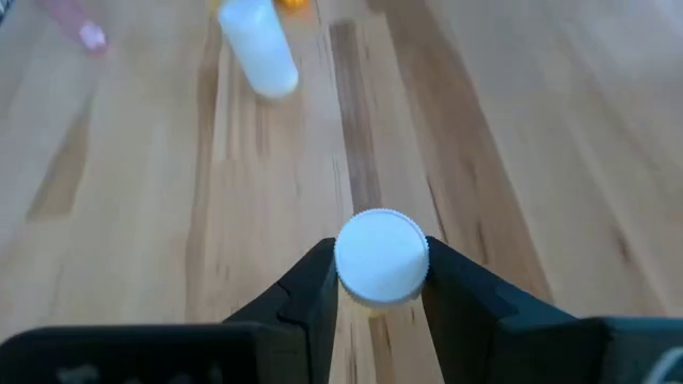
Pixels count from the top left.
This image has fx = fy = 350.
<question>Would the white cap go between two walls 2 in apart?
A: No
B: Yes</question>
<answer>B</answer>
